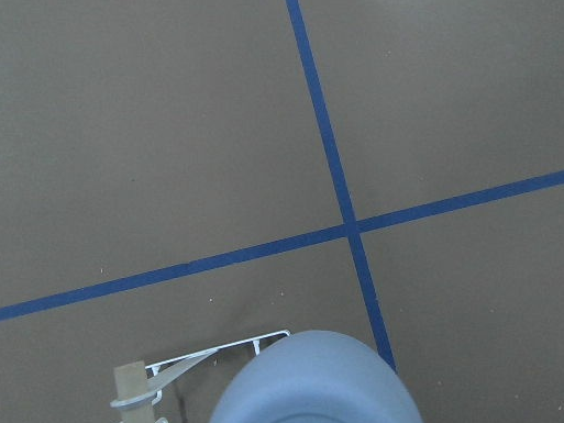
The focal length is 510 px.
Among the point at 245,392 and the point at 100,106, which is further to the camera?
the point at 100,106

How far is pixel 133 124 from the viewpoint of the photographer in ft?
1.396

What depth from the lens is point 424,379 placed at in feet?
1.256

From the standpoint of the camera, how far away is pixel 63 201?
42.0 centimetres

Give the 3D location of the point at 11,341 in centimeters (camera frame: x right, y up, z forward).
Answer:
(-21.6, -10.3, 40.6)

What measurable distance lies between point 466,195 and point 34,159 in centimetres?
35.5

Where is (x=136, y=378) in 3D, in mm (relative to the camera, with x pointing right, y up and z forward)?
(-65, -74, 228)

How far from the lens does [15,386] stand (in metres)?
0.401

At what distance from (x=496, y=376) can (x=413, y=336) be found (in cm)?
6.5

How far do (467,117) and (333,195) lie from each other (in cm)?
12.5

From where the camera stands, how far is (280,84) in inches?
16.64

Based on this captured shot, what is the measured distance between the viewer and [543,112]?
0.406 meters

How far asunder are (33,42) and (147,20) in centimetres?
10.3

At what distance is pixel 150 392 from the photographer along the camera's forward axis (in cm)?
22.8

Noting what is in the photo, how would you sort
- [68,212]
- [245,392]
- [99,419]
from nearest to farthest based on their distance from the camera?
[245,392]
[99,419]
[68,212]

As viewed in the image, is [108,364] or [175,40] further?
[175,40]

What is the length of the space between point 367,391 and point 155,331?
0.925 feet

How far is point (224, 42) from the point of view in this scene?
1.415ft

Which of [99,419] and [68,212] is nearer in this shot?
[99,419]

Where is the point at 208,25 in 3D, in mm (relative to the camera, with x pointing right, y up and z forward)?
(-63, 160, 434)

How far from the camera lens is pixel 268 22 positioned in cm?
43.1

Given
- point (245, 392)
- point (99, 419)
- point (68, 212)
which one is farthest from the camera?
point (68, 212)

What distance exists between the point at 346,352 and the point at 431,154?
274 mm
